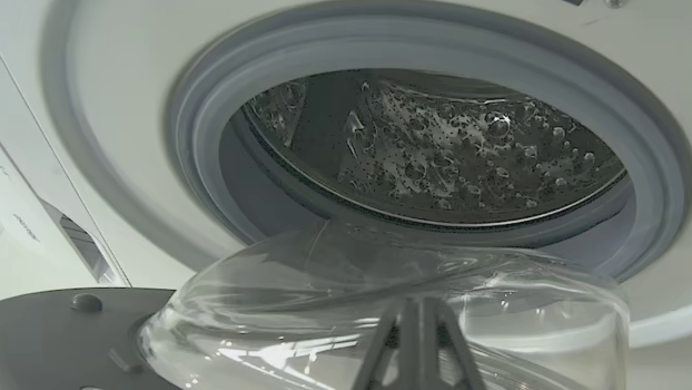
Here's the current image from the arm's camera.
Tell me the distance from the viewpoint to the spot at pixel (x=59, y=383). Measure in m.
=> Around 0.192 m.
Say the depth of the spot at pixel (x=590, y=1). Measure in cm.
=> Around 21.7 cm.
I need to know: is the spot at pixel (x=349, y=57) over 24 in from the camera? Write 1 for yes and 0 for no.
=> 0
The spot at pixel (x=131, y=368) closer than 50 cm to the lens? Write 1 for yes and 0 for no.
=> 1
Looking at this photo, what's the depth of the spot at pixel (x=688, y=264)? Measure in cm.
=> Around 32.9 cm.
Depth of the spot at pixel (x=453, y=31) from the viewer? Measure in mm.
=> Around 244 mm.
